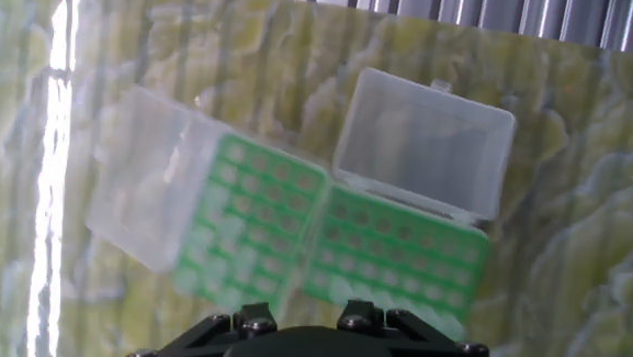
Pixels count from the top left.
[request] Let me know the depth of point (339, 237).
A) 23.8 cm
B) 37.1 cm
C) 58.0 cm
D) 15.2 cm
[reply] B
[request] Let me know the depth of point (335, 244).
A) 37.2 cm
B) 23.8 cm
[reply] A
[request] Let me know the depth of point (380, 231).
A) 65.8 cm
B) 117.2 cm
C) 37.0 cm
D) 20.8 cm
[reply] C
